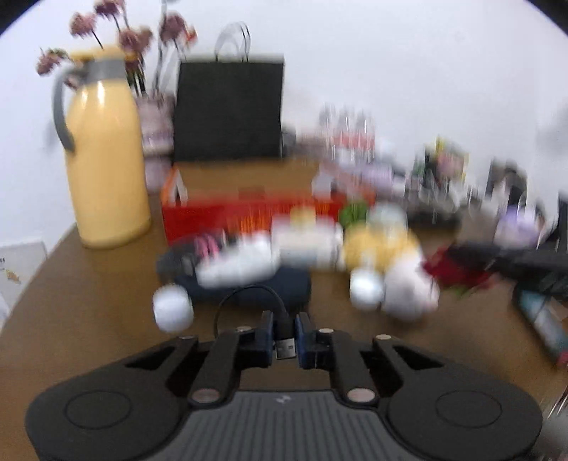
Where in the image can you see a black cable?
(252, 286)

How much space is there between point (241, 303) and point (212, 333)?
0.138ft

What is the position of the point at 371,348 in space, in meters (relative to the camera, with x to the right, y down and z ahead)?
(0.033, 0.035, 0.093)

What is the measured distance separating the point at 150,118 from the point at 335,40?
1.796 ft

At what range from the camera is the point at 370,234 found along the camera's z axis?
1.051 feet

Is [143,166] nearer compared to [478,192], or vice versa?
[143,166]

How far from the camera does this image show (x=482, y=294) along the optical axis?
0.983 feet

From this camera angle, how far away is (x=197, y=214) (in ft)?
1.081

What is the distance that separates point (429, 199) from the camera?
2.184 ft

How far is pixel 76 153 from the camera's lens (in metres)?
0.260

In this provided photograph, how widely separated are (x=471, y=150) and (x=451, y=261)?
41.38 inches

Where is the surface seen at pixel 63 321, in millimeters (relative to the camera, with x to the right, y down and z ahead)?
(-242, 71, 204)

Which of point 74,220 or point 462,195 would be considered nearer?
point 74,220

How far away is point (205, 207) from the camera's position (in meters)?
0.328

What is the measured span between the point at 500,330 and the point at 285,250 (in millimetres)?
296

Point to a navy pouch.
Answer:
[276, 283]

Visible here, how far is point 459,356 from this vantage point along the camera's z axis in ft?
0.691

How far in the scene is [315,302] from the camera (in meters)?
0.276

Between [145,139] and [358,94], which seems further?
[358,94]
